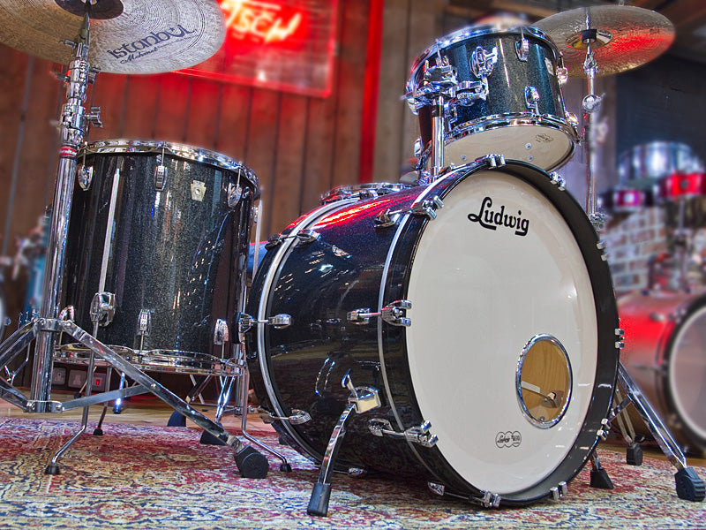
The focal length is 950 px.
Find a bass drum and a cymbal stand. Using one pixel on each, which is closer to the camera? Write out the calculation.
Bass drum: at (445, 332), depth ≈ 163.6 cm
Cymbal stand: at (590, 127), depth ≈ 212.5 cm
Comparison: 163.6 < 212.5
Answer: bass drum
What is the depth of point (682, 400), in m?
1.426
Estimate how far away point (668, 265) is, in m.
1.131
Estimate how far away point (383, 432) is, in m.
1.620
